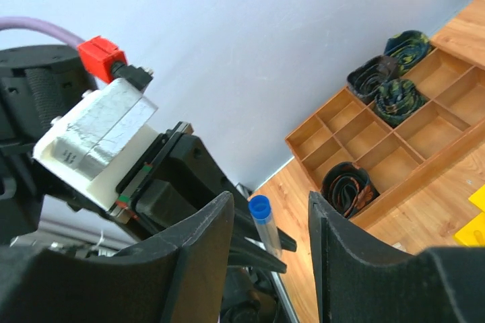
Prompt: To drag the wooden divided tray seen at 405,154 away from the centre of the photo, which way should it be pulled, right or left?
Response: right

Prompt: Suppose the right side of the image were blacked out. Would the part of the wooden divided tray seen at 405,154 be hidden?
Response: yes

